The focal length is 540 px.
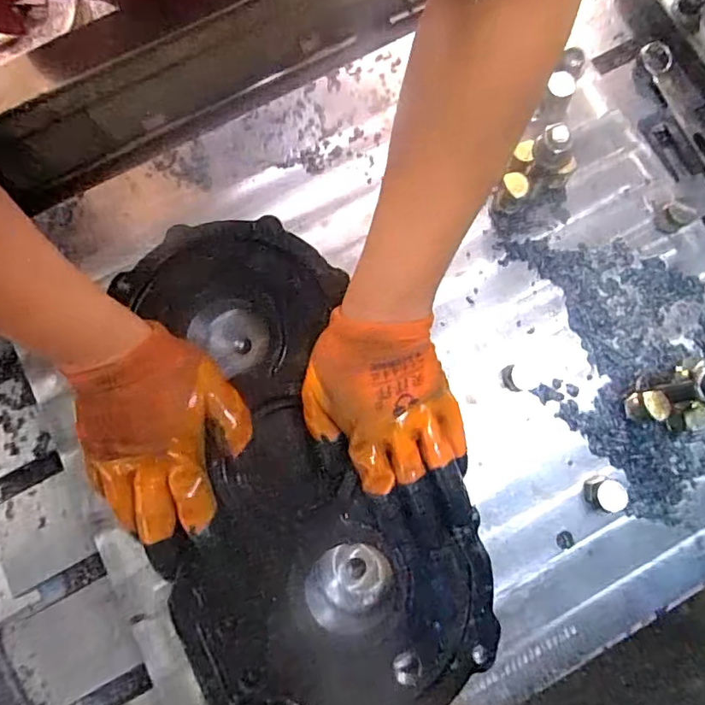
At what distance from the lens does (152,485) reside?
16.44 inches

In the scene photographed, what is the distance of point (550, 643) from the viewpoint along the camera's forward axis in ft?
1.438

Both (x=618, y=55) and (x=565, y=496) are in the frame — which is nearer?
(x=565, y=496)

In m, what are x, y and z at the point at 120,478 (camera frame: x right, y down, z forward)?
(-0.165, 0.089, 0.420)

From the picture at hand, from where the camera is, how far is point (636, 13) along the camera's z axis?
52.6 centimetres

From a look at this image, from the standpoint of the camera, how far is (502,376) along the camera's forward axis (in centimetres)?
47.0

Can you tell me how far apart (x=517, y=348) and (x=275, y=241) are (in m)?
0.230

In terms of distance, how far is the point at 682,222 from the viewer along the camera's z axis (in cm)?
45.4

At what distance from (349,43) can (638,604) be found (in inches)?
30.78

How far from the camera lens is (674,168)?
0.499 metres

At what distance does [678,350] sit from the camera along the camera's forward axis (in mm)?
450

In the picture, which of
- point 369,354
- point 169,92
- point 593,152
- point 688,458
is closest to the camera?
point 369,354

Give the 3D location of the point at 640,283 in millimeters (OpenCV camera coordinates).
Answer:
(261, -64, 463)

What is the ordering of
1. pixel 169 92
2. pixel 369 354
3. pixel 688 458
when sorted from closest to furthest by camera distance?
pixel 369 354 → pixel 688 458 → pixel 169 92

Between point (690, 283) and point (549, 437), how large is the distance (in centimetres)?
19.4

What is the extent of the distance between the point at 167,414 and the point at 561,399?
31.7cm

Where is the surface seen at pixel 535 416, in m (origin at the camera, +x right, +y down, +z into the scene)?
(0.160, 0.053, 0.460)

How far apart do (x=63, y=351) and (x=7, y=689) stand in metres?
0.428

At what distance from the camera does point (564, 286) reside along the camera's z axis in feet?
1.550

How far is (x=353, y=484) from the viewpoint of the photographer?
0.421 m

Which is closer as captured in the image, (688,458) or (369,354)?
(369,354)

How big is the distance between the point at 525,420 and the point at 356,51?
61.8 cm

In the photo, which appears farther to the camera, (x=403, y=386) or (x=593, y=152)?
(x=593, y=152)
